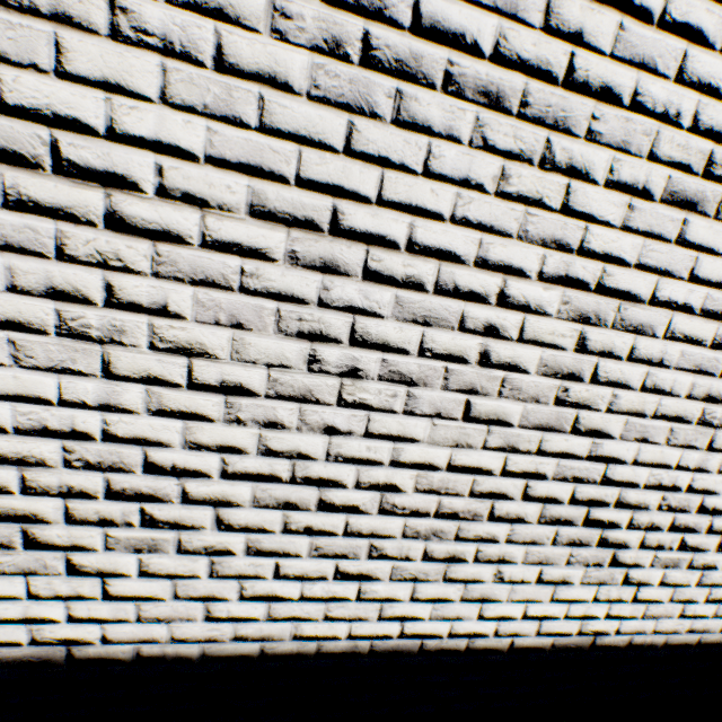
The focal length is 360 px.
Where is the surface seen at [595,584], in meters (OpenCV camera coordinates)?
(1.21, 1.16, 1.87)

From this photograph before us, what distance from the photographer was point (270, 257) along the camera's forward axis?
3.77ft

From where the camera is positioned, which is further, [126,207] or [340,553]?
[340,553]

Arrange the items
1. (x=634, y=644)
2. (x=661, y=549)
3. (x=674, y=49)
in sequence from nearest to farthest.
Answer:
(x=674, y=49) → (x=661, y=549) → (x=634, y=644)

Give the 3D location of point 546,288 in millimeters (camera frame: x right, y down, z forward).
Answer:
(687, -269, 1337)

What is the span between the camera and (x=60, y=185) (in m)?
1.01

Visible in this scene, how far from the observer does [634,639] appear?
206cm

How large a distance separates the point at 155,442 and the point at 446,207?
128 cm

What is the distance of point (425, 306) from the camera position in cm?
128

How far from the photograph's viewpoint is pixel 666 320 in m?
1.46

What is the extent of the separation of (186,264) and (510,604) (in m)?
2.10

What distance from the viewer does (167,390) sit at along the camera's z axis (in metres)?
1.22

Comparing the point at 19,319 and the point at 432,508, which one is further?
the point at 432,508

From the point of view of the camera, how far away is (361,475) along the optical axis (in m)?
1.44

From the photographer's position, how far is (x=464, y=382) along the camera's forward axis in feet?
4.58

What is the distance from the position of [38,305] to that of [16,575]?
1035mm

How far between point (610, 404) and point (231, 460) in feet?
5.15

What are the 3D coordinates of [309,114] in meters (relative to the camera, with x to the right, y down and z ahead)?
(-0.15, -0.72, 1.05)

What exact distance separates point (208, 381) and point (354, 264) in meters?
0.64

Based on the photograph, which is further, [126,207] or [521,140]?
[521,140]

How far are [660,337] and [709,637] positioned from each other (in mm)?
2087

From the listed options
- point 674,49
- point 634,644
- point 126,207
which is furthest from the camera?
point 634,644

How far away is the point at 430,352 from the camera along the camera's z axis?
52.6 inches
